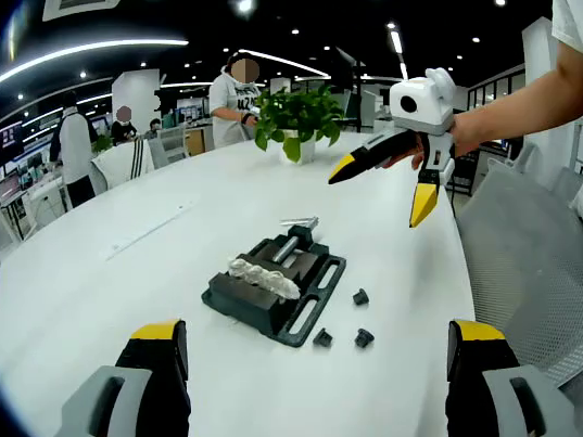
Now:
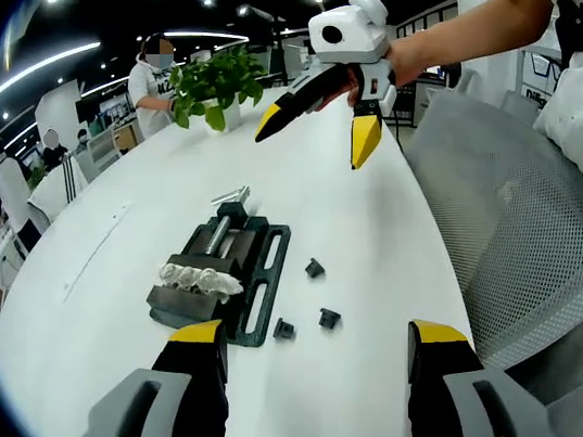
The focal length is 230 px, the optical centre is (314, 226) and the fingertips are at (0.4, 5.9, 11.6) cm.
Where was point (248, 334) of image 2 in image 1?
[290, 334]
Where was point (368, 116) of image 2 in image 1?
[429, 184]
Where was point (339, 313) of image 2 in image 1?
[373, 336]
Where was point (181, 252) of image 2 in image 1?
[248, 254]
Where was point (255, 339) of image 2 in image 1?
[296, 340]
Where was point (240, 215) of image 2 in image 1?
[307, 239]
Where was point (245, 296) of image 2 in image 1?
[297, 304]
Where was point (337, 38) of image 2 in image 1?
[412, 108]
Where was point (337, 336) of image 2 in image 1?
[368, 353]
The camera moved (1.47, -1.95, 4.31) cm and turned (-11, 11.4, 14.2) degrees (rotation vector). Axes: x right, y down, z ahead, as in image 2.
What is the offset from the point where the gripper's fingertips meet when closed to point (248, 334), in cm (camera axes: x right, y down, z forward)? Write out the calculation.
In image 1: (290, 334)
Lens distortion: large, but it mostly cancels out here
With the camera's turn undone = (290, 334) rotated by (11, -11.4, -14.2) degrees = (267, 294)
Parallax in y = 294 − 334 = -40 px
Pixels from centre = 294 − 226 = 68 px
Depth = (focal length × move down − pixels from centre × move ahead) ÷ parallax = (230 × (-1.95) − 68 × 4.31) ÷ (-40) = (-448.5 − 293.08) ÷ (-40) = -741.58 ÷ (-40) = 18.5 cm
Right of the camera ≈ -6.0 cm
Down from the camera ≈ 9.8 cm
Offset = (right, down, depth) − fingertips = (-6.0, 9.8, 18.5) − (0.4, 5.9, 11.6) = (-6.4, 3.9, 6.9) cm
Would the fingertips close on that exact spot? no
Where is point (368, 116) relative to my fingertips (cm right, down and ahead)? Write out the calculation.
In image 1: (429, 184)
Lens distortion: too large to triangulate
Depth ≈ 18.3 cm
Right of the camera ≈ 4.8 cm
Down from the camera ≈ -9.7 cm
Offset = (right, down, depth) − fingertips = (4.8, -9.7, 18.3) − (0.4, 5.9, 11.6) = (4.4, -15.6, 6.7) cm
Would the fingertips close on that exact spot? no
